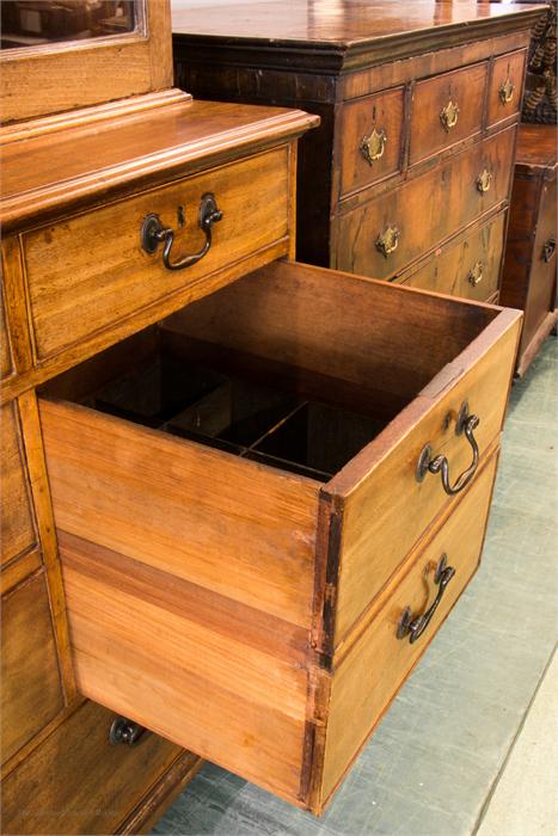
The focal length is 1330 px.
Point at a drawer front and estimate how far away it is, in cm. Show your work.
Pixel: (380, 635)
Opposite edges: (323, 798), (495, 456)
Apparent size = √((495 - 323)² + (798 - 456)²) = 383 px
Actual size ≈ 41.1 cm
Distance = focal length · actual size / apparent size = 1330 · 41.1 / 383 = 142.7 cm
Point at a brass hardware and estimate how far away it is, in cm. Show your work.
Pixel: (427, 616)
Opposite edges: (403, 638), (447, 555)
Apparent size = √((447 - 403)² + (638 - 555)²) = 94 px
Actual size ≈ 10.3 cm
Distance = focal length · actual size / apparent size = 1330 · 10.3 / 94 = 145.7 cm
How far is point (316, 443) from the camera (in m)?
1.786
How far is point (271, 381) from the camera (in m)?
1.832
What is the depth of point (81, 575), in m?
1.435
